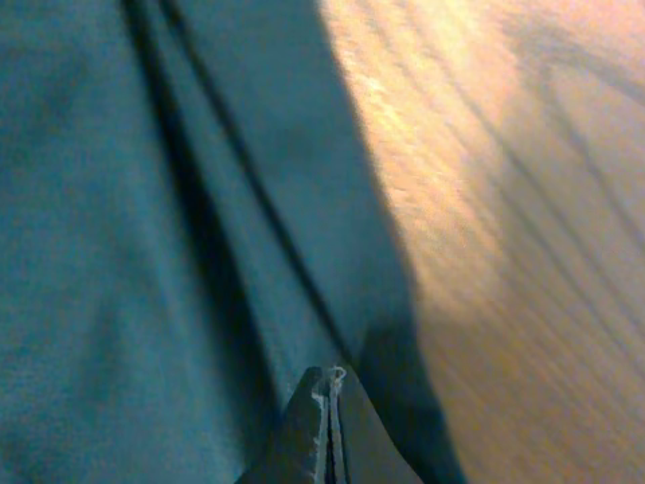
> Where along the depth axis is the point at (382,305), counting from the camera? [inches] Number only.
5.4
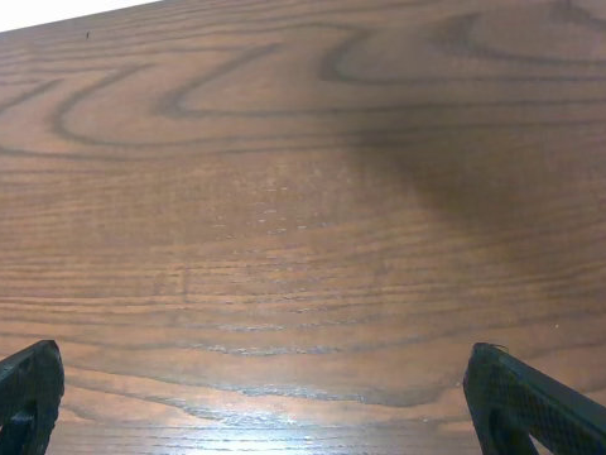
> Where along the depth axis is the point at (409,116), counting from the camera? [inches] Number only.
12.0
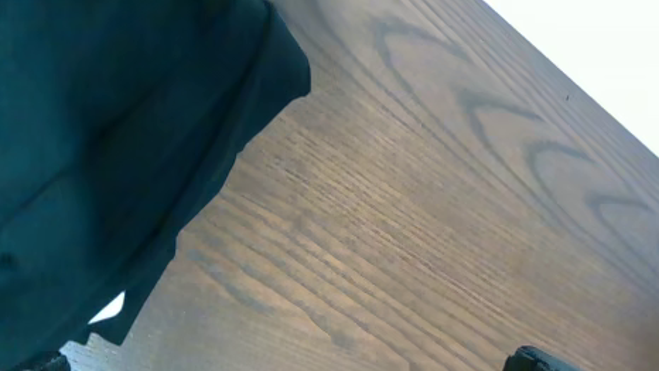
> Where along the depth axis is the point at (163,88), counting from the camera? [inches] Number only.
8.4
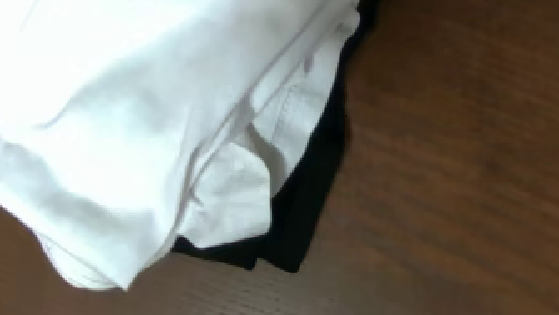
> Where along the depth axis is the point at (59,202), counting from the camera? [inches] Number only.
9.9
